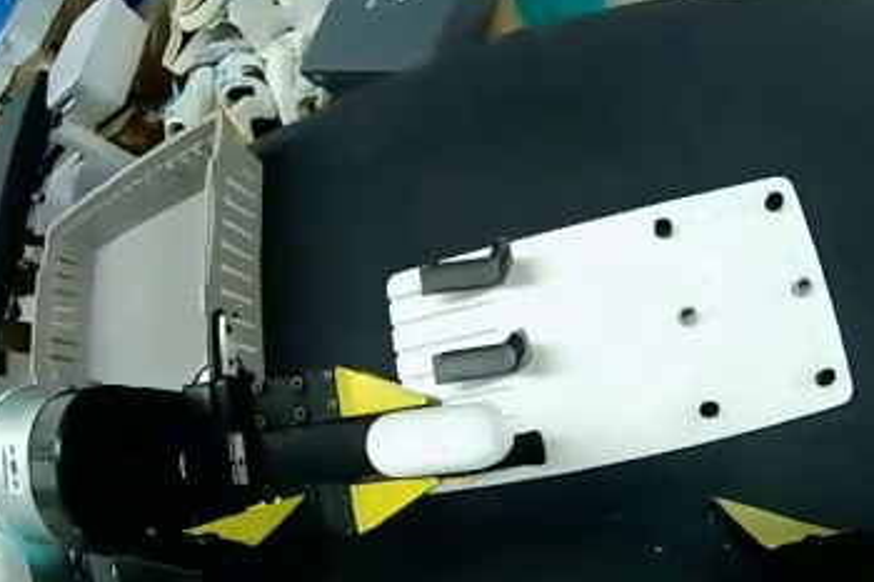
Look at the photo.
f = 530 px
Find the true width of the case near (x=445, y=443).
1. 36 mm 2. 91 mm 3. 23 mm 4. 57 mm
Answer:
3
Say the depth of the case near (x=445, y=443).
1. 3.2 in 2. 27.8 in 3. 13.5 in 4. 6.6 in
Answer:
4
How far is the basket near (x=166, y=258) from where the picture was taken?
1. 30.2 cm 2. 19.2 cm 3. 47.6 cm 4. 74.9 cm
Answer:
3
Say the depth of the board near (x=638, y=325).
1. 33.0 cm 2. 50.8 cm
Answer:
1
